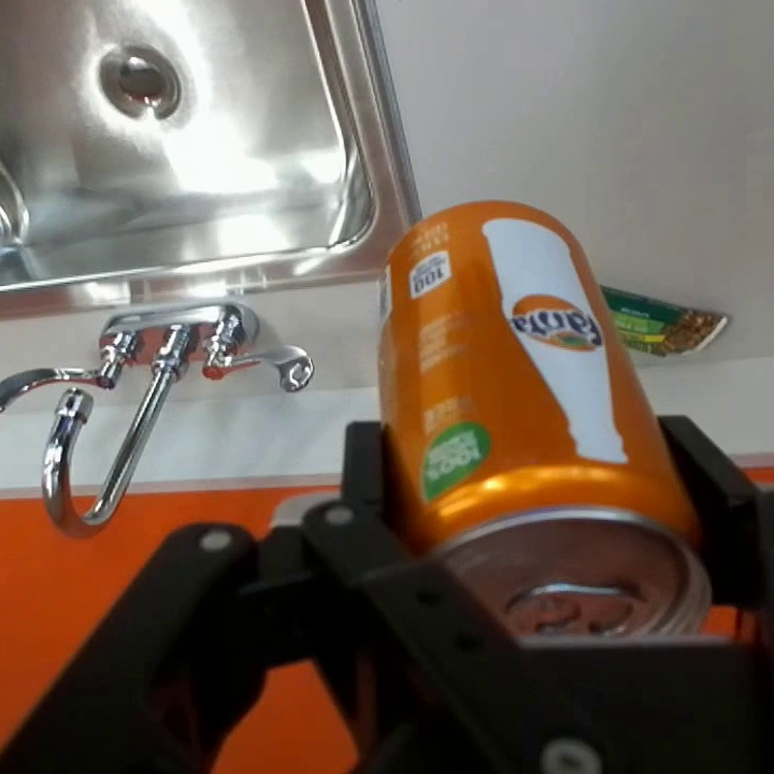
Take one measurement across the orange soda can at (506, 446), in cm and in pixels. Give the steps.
True size ≈ 5.2 cm
Edges: (394, 494), (642, 390)
Size in pixels = √((642 − 394)² + (494 − 390)²) = 269 px
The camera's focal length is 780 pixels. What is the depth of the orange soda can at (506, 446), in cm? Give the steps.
Distance from the camera = focal length × true size / size in pixels = 780 × 5.2 / 269 = 15.1 cm
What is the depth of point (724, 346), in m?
0.653
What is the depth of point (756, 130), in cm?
52.3
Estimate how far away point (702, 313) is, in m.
0.629
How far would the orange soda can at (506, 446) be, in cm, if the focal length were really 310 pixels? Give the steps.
Distance from the camera = focal length × true size / size in pixels = 310 × 5.2 / 269 = 6.0 cm
